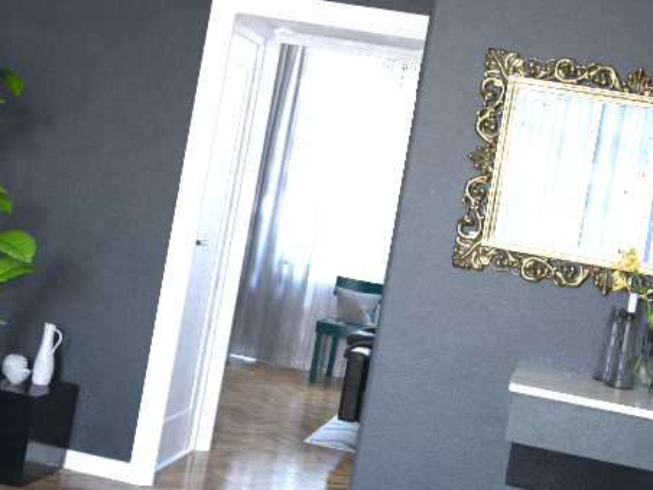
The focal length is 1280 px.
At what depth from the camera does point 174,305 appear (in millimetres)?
5808

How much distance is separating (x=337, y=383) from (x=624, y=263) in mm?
5866

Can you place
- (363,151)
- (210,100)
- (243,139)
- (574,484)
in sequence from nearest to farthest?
(574,484) → (210,100) → (243,139) → (363,151)

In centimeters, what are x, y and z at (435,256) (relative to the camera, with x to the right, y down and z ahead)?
(38, 4, 449)

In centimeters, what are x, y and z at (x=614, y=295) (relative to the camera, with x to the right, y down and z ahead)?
(98, 17, 438)

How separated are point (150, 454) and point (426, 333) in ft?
6.16

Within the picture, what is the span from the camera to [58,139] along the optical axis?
234 inches

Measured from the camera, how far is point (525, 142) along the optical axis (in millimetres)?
4406

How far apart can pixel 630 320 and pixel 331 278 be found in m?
6.24

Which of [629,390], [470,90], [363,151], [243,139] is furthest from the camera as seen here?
[363,151]

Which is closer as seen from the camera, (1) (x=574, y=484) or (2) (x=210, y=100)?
(1) (x=574, y=484)

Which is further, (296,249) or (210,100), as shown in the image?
(296,249)

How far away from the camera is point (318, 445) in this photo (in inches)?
292

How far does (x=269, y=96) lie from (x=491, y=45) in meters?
2.44

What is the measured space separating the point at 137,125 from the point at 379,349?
76.3 inches

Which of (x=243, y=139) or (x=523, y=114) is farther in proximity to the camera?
(x=243, y=139)

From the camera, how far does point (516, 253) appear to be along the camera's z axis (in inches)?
174

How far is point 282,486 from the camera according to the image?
6293 mm

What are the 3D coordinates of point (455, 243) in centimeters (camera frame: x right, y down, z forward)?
(45, -1, 447)

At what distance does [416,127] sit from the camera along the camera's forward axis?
4.49 m

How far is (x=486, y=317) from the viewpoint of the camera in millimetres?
4455

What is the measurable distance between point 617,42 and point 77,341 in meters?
2.89

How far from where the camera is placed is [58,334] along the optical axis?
5950 mm
